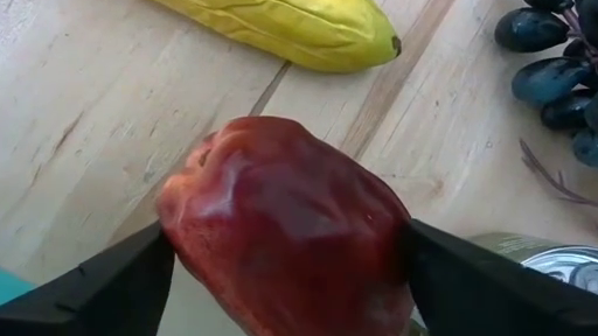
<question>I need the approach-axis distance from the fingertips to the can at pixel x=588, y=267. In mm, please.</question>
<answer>12 mm</answer>
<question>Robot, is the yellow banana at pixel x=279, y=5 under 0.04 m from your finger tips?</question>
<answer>no</answer>
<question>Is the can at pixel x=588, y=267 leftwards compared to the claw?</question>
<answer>no</answer>
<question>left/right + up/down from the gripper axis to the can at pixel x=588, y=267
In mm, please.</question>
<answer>103 mm to the right, then 21 mm down</answer>
